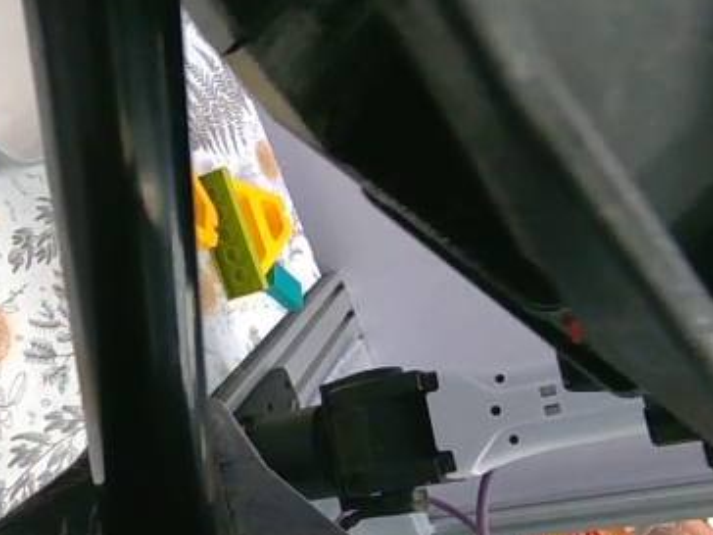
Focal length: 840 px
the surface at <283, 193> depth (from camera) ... 79.9 cm
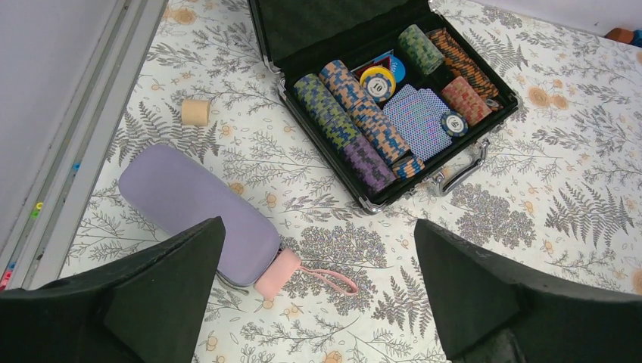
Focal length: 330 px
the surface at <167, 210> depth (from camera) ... 32.0 cm
